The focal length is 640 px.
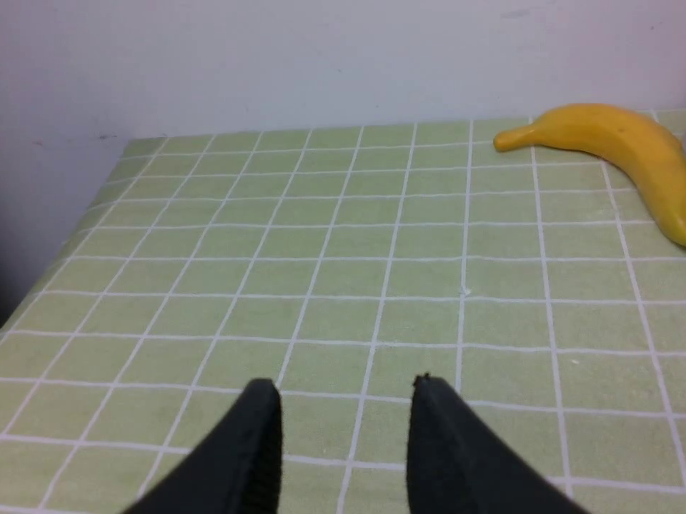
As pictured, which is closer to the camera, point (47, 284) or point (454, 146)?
point (47, 284)

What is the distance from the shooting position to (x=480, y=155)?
1.634 ft

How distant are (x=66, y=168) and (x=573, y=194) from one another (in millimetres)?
475

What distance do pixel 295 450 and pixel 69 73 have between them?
1.427 feet

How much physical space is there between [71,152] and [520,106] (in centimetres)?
42.1

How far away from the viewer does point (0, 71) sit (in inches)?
22.81

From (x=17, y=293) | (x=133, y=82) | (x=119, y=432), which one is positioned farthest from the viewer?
(x=17, y=293)

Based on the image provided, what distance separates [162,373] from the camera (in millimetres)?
347

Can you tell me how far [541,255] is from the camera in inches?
15.28

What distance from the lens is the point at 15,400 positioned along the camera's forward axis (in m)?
0.345

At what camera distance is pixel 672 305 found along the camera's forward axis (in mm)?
341

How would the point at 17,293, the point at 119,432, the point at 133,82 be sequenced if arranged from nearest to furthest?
1. the point at 119,432
2. the point at 133,82
3. the point at 17,293

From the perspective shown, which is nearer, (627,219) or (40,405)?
(40,405)

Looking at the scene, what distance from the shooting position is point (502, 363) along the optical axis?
32.3 centimetres

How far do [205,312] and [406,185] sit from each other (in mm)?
179

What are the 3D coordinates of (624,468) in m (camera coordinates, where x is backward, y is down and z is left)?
(-0.269, 0.088, -0.116)

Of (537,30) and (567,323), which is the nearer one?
(567,323)

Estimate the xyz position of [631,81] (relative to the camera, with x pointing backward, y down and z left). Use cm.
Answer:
(-51.6, -13.8, -22.7)

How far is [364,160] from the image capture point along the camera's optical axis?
0.517 meters

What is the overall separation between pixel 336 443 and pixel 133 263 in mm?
215

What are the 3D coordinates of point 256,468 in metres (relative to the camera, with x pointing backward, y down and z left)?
(-0.087, 0.029, 0.012)

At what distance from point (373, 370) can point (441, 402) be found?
9.04 inches

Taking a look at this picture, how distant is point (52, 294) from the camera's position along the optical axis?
0.421m
